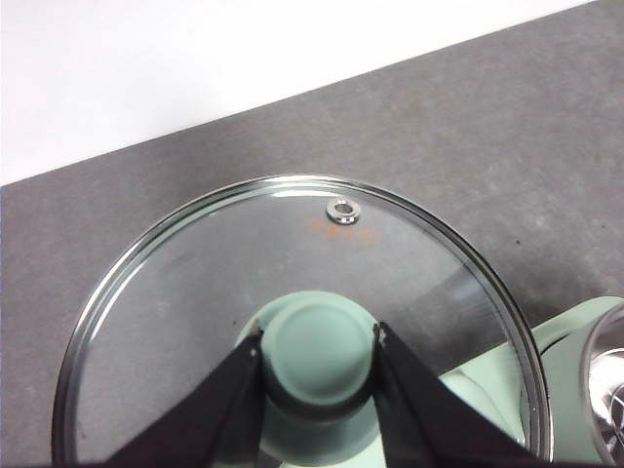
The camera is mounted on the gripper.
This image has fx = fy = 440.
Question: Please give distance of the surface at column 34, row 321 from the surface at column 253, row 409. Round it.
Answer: The distance is about 16 inches.

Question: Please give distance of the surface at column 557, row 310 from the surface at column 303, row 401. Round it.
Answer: The distance is about 17 inches.

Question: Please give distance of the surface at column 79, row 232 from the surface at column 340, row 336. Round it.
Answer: The distance is about 17 inches.

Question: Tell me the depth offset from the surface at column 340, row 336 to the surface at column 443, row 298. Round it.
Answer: It's 12 inches farther away.

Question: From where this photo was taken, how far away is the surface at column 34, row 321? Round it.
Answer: I'd estimate 16 inches.

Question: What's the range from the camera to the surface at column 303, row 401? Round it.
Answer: It's roughly 4 inches from the lens.

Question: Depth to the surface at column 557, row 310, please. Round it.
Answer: I'd estimate 17 inches.

